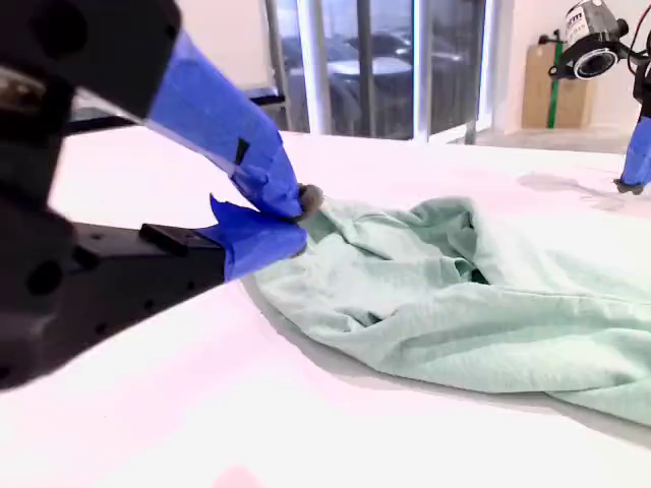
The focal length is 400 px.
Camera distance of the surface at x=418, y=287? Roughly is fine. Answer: About 16 centimetres.
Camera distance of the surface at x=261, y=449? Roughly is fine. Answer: About 10 centimetres.
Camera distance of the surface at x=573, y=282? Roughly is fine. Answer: About 15 centimetres.
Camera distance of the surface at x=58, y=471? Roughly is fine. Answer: About 10 centimetres.
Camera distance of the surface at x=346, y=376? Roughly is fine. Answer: About 12 centimetres.
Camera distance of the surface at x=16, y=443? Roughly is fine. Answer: About 11 centimetres.
